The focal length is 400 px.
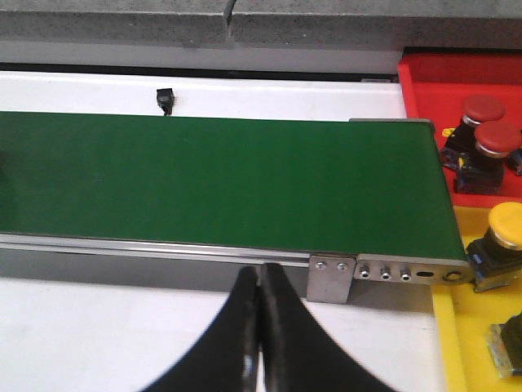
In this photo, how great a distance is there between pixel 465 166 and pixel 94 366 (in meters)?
0.359

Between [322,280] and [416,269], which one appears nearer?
[416,269]

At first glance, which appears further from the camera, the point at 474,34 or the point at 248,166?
the point at 474,34

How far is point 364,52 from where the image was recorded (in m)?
0.518

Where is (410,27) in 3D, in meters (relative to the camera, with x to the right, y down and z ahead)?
(0.171, -0.187, 0.473)

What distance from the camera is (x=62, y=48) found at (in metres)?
0.571

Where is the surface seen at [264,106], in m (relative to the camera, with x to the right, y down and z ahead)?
(0.001, -0.105, 0.520)

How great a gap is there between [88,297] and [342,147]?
0.261 meters

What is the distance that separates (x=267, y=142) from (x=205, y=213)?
9.5 cm

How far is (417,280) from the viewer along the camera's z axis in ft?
0.948

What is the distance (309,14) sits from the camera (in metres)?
0.476

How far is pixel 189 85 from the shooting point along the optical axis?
55.6 centimetres

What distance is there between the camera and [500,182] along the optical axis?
370 millimetres

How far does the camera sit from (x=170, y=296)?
0.350m

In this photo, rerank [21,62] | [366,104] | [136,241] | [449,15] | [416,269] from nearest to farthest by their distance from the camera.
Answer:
[416,269]
[136,241]
[449,15]
[366,104]
[21,62]

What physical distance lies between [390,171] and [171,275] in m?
0.208

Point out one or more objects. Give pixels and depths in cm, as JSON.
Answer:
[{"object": "red tray", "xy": [425, 74], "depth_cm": 52.2}, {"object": "yellow tray", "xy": [444, 344], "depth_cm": 28.8}]

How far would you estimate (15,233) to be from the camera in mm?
312
